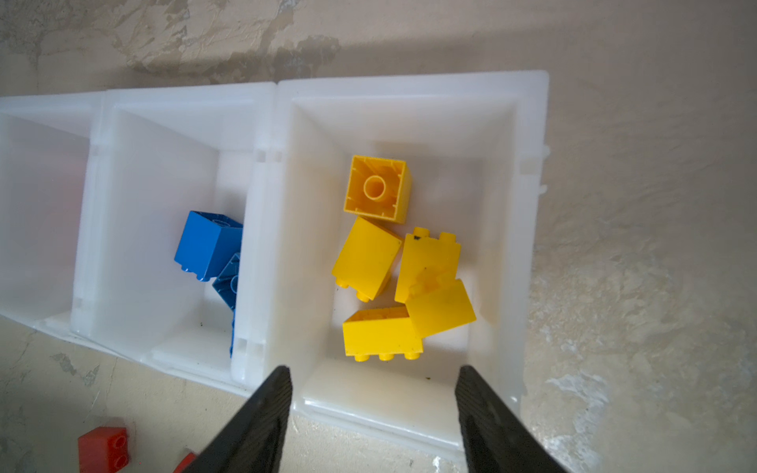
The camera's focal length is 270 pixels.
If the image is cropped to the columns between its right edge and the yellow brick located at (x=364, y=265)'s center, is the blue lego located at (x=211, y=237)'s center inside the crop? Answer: no
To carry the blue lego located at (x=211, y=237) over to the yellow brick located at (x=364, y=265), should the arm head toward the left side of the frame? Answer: no
